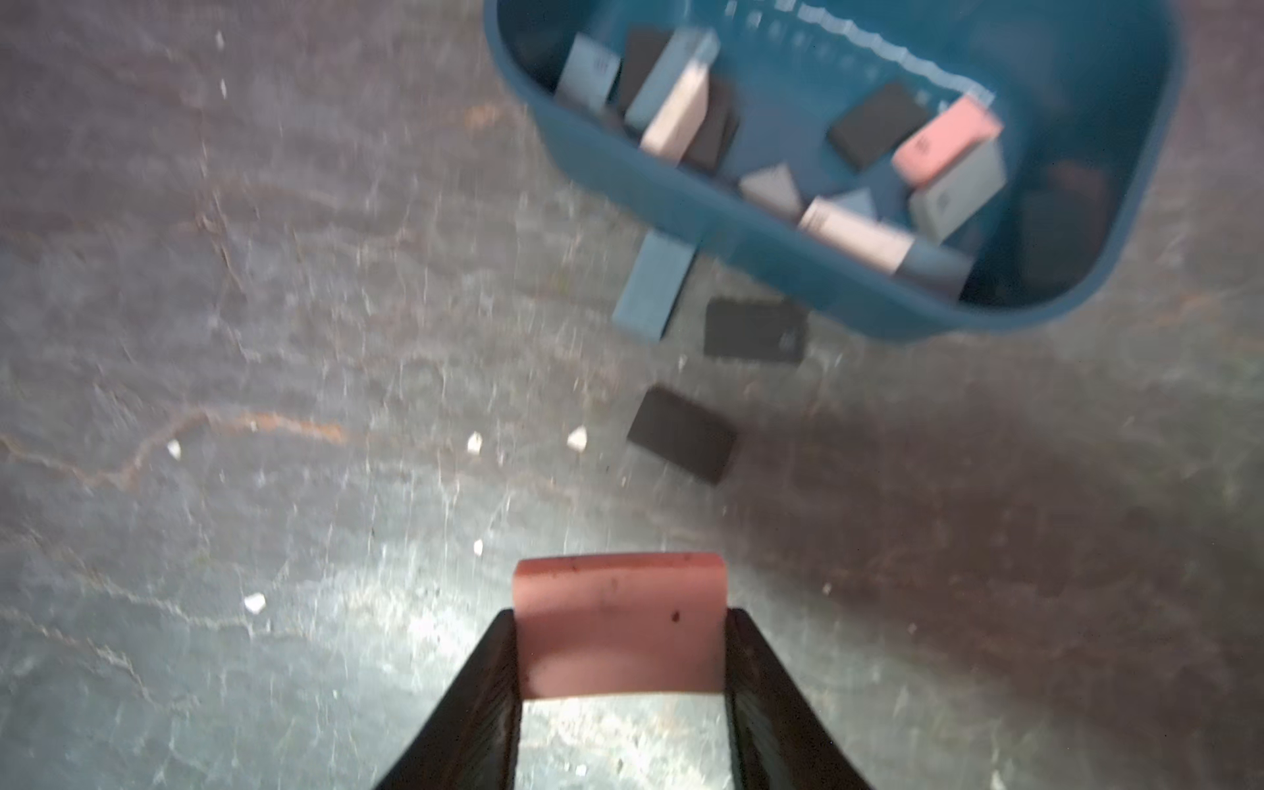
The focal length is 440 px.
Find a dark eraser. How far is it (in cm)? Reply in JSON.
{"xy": [691, 437], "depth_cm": 19.6}
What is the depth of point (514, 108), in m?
0.236
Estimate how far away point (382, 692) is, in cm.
19.1
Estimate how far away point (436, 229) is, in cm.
22.6
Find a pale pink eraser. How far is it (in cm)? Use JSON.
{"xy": [616, 618], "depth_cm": 9.0}
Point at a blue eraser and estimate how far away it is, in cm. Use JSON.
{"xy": [642, 311], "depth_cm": 20.6}
